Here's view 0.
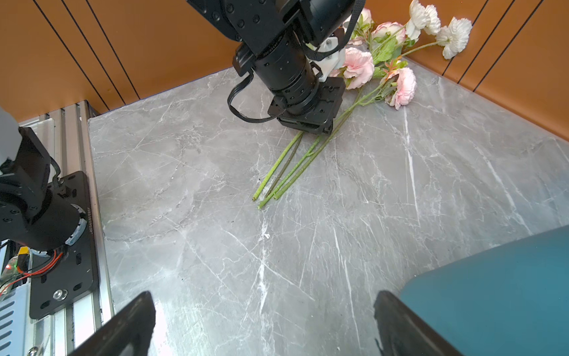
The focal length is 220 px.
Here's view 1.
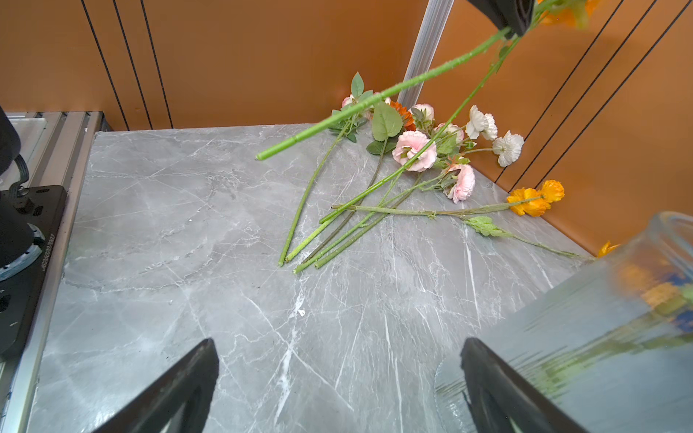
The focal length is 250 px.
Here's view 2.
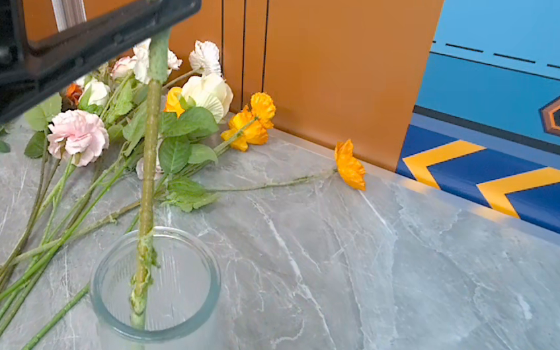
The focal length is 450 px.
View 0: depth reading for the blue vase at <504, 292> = 15 cm
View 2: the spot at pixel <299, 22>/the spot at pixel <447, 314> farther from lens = The spot at pixel <299, 22>
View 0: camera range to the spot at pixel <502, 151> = 40 cm
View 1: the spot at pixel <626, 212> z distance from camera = 44 cm
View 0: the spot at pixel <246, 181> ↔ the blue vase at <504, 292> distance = 29 cm
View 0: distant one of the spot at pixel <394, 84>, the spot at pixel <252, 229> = The spot at pixel <394, 84>
